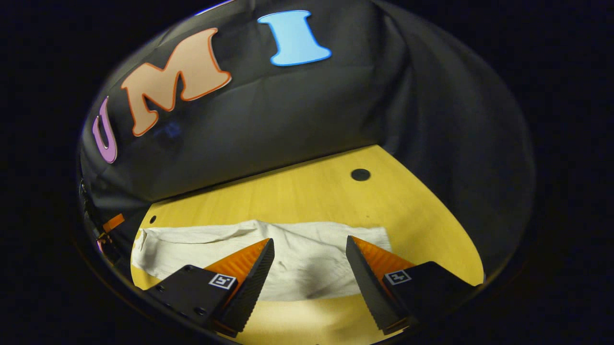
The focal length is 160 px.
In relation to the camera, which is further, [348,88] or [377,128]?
[377,128]

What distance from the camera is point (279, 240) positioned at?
245 millimetres

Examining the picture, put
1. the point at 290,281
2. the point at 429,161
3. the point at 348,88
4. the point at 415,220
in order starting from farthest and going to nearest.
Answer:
the point at 429,161 > the point at 348,88 > the point at 415,220 > the point at 290,281

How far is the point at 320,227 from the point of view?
28.2cm

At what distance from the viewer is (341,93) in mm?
337

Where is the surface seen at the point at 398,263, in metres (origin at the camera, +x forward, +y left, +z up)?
(0.079, -0.065, -0.071)

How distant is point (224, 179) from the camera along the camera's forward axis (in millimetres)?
449

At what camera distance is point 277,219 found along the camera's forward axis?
328 millimetres

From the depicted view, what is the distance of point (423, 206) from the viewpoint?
26.3 cm

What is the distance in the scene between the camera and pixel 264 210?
359 millimetres

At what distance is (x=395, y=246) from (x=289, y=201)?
10.39 inches

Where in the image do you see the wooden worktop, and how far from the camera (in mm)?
(307,191), 390 mm

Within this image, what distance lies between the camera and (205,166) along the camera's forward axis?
0.397 m

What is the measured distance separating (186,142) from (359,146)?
550 millimetres

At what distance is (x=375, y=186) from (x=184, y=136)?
538 millimetres

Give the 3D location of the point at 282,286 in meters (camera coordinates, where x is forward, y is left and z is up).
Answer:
(0.172, 0.039, -0.189)

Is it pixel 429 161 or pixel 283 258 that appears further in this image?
pixel 429 161

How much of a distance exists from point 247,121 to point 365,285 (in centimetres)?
41.0
